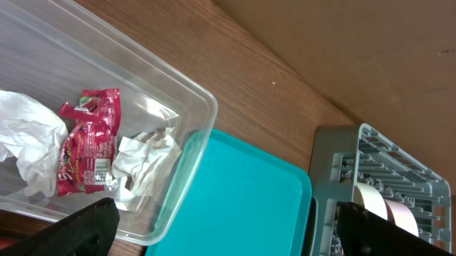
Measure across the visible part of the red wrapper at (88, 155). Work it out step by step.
Real span ≈ 12.5 cm
Edge pixels: (87, 193), (90, 90)
Span in pixels = √((90 − 87)² + (193 − 90)²) = 103 px
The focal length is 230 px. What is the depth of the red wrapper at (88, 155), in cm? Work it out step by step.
Depth = focal length × real span ÷ span in pixels = 230 × 12.5 ÷ 103 = 27.9 cm
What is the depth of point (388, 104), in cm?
52.0
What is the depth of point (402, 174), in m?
0.653
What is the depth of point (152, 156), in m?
0.296
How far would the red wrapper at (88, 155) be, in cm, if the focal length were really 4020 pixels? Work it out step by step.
Depth = focal length × real span ÷ span in pixels = 4020 × 12.5 ÷ 103 = 487.9 cm
